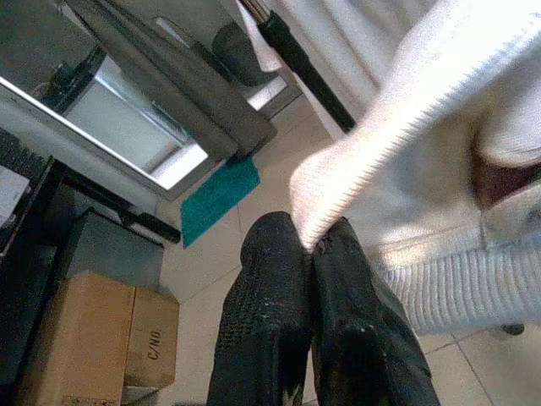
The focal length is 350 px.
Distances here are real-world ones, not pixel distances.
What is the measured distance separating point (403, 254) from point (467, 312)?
24 millimetres

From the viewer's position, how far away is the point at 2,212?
104.1 cm

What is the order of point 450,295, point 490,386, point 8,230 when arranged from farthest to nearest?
point 8,230, point 490,386, point 450,295

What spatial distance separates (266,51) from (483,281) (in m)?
0.417

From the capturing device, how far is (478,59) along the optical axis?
0.059 m

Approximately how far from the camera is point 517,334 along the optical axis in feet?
2.374

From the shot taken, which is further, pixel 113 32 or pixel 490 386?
pixel 113 32

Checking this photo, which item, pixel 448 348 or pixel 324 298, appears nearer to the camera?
pixel 324 298

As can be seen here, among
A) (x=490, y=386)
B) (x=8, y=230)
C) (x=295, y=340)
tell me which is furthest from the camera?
(x=8, y=230)

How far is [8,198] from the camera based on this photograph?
1072 mm

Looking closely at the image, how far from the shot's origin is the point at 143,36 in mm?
1111

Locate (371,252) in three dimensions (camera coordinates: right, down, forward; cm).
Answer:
(3.3, 1.7, 11.3)

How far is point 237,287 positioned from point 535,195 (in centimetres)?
7.6

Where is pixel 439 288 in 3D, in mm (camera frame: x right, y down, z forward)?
(51, 26, 103)

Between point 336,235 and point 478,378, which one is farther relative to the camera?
point 478,378

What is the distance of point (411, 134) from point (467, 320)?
67 mm

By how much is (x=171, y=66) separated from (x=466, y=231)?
1.245 meters

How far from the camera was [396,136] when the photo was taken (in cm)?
6.4

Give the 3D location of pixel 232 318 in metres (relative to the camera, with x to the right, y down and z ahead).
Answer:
(-0.007, 0.021, 0.062)

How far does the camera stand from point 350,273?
6.4 cm

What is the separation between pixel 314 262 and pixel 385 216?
0.153 feet

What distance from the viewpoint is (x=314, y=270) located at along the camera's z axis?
0.234 ft

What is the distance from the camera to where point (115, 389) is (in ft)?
3.323
